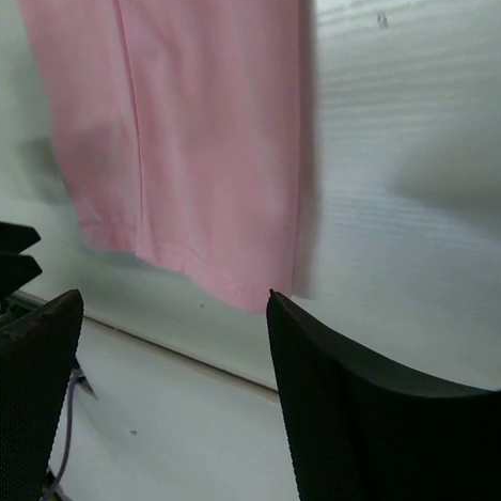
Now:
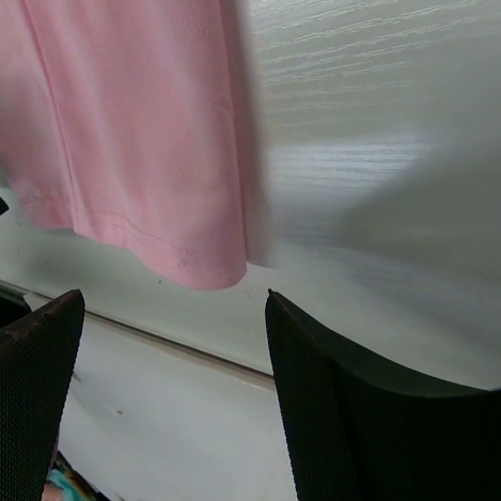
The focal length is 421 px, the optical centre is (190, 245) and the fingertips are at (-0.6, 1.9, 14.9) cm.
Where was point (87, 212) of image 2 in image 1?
[151, 239]
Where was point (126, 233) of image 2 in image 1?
[185, 259]
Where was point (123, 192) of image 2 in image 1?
[187, 224]
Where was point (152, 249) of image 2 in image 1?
[211, 274]
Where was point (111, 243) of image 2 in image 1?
[169, 267]
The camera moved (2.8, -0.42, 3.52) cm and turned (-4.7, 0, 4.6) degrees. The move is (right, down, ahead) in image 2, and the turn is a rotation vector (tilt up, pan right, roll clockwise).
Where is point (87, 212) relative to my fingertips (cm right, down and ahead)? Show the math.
Same point in image 1: (151, 239)
Lens distortion: small
With the camera's turn undone = (151, 239) rotated by (4.7, 0, -4.6) degrees = (149, 208)
Shift in x = 149 − 87 = 62 px
Pixels from centre = 149 − 190 = -41 px
Depth = (focal length × move right − pixels from centre × move ahead) ÷ shift = (421 × 2.8 − (-41) × 3.52) ÷ 62 = (1178.8 − (-144.32)) ÷ 62 = 1323.12 ÷ 62 = 21.3 cm
Right of the camera = (x − centre x) × depth ÷ focal length = (87 − 190) × 21.3 ÷ 421 = -5.2 cm
Down from the camera = (y − centre y) × depth ÷ focal length = (212 − 245) × 21.3 ÷ 421 = -1.7 cm
Offset = (right, down, depth) − fingertips = (-5.2, -1.7, 21.3) − (-0.6, 1.9, 14.9) = (-4.6, -3.6, 6.4) cm
Between the fingers? no
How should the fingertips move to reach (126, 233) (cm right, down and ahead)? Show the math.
Same point in image 1: (185, 259)
Lens distortion: small
With the camera's turn undone = (185, 259) rotated by (4.7, 0, -4.6) degrees = (185, 225)
Shift in x = 185 − 126 = 59 px
Pixels from centre = 185 − 190 = -5 px
Depth = (focal length × move right − pixels from centre × move ahead) ÷ shift = (421 × 2.8 − (-5) × 3.52) ÷ 59 = (1178.8 − (-17.6)) ÷ 59 = 1196.4 ÷ 59 = 20.3 cm
Right of the camera = (x − centre x) × depth ÷ focal length = (126 − 190) × 20.3 ÷ 421 = -3.1 cm
Down from the camera = (y − centre y) × depth ÷ focal length = (233 − 245) × 20.3 ÷ 421 = -0.6 cm
Offset = (right, down, depth) − fingertips = (-3.1, -0.6, 20.3) − (-0.6, 1.9, 14.9) = (-2.5, -2.5, 5.4) cm
Between the fingers? no
